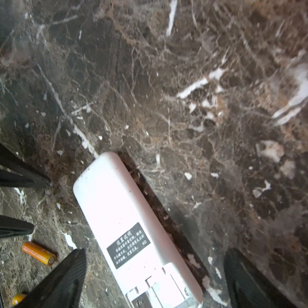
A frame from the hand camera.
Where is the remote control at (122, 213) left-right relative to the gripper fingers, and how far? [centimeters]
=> It's 2.3 cm to the left.
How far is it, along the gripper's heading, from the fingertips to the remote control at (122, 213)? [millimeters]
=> Approx. 44 mm.
